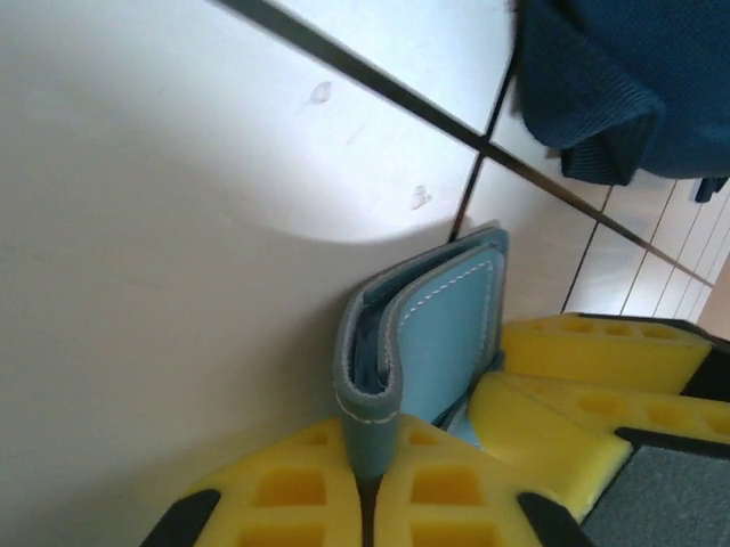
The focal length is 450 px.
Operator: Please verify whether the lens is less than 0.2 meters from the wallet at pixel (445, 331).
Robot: yep
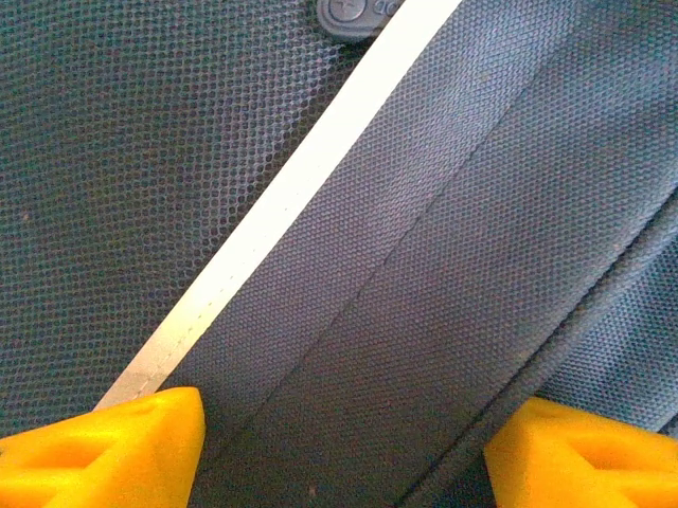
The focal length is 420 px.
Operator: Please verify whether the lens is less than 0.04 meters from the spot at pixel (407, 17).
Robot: nope
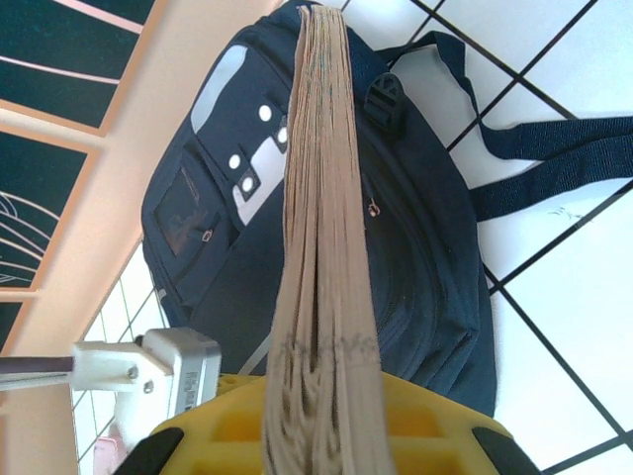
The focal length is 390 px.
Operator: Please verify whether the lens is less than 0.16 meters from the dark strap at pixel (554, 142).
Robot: nope
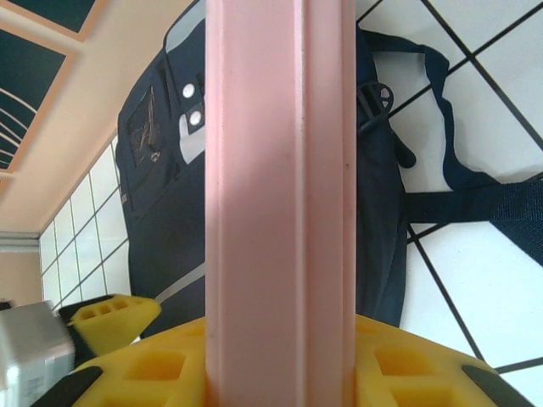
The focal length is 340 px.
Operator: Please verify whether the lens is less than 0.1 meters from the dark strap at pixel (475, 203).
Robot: nope
